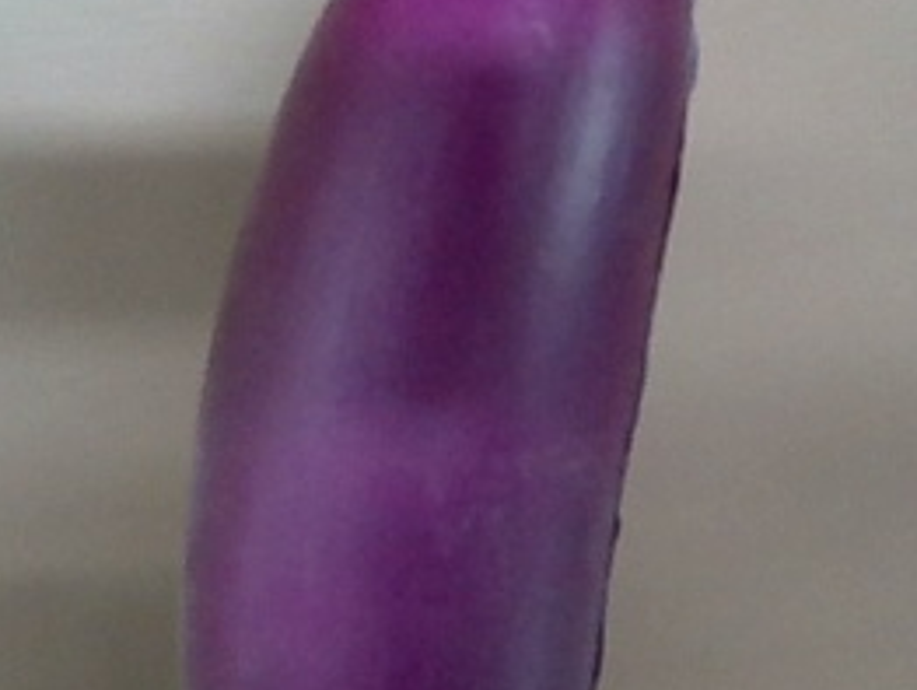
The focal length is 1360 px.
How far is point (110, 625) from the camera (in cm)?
22.5
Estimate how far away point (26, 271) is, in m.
0.213
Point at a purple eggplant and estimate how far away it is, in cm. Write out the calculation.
Location: (425, 376)
Edges: (204, 416), (619, 481)
Size in the image = √((619 − 204)² + (481 − 416)²) = 420 px
Real size ≈ 3.4 cm
Depth = focal length × real size / size in the image = 1360 × 3.4 / 420 = 11.0 cm
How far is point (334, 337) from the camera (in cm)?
10.3
